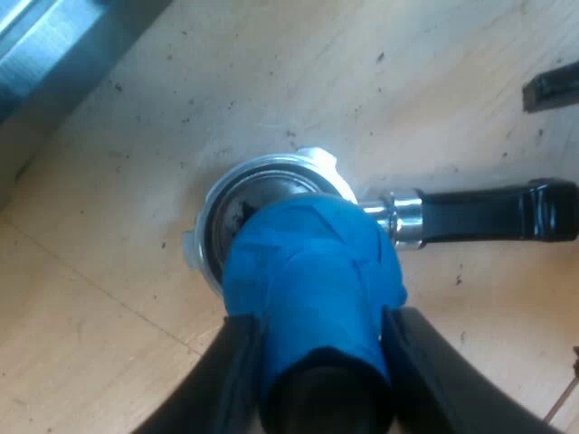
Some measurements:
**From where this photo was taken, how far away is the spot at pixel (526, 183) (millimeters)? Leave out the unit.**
255

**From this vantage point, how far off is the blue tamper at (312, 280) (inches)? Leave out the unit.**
4.8

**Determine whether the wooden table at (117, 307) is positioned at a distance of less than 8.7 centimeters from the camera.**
Nope

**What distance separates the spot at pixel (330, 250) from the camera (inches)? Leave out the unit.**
5.4

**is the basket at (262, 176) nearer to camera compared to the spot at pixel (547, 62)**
Yep

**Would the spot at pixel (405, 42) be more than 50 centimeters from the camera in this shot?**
Nope

